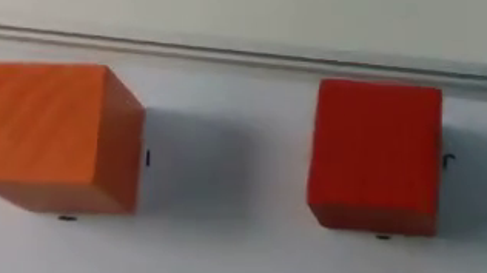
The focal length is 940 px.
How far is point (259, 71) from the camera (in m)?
0.422
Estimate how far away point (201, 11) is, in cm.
43.7
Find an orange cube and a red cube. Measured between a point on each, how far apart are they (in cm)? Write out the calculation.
Orange cube: pixel (53, 141), depth ~ 36.4 cm
Red cube: pixel (376, 156), depth ~ 34.8 cm
Difference across the image ~ 12.5 cm
Depth difference = 36.4 - 34.8 = 1.6 cm
Distance = sqrt(difference across the image**2 + depth difference**2) = sqrt(12.5**2 + 1.6**2) = 12.6 cm
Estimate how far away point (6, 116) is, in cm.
36.9
